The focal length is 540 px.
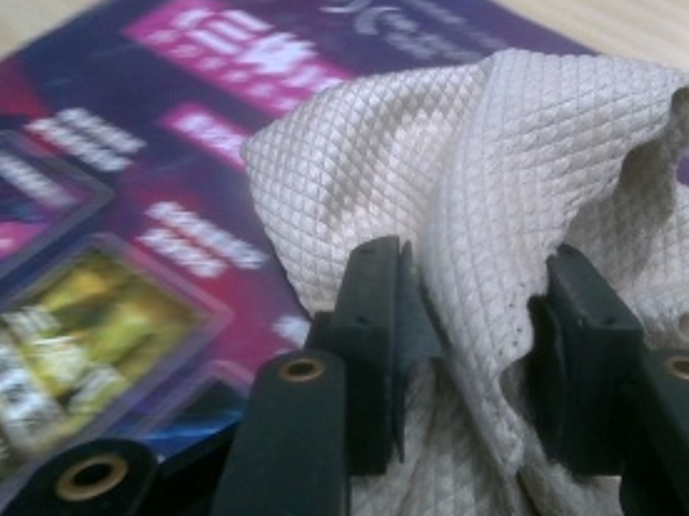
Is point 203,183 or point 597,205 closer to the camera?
point 597,205

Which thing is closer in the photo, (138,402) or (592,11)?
(138,402)

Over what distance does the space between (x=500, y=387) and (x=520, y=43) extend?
118mm

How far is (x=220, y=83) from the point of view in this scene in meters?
0.158

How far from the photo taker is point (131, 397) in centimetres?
11.5

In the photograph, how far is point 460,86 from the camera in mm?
102

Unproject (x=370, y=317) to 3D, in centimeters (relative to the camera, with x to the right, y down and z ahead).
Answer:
(0.4, 0.8, 7.1)

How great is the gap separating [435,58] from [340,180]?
0.243 feet

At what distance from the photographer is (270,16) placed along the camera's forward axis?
0.169m

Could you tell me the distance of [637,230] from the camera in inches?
3.59

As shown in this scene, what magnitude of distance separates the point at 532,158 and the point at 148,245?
0.301 ft

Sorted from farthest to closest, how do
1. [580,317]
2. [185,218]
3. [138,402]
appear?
[185,218] > [138,402] > [580,317]

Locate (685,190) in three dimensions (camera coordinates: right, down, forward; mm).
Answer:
(64, -13, 94)

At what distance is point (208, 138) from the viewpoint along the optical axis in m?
0.148

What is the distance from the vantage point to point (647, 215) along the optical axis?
0.298ft

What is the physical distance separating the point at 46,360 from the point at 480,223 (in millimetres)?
97

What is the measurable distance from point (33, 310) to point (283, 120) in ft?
0.236

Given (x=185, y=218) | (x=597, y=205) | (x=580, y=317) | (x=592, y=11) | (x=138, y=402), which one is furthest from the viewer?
(x=592, y=11)

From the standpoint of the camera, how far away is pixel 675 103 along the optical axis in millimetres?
83

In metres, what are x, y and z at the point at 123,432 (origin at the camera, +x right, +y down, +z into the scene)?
(-0.042, 0.034, 0.112)

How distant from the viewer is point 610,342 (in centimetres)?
6.3

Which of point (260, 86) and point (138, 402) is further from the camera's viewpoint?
point (260, 86)
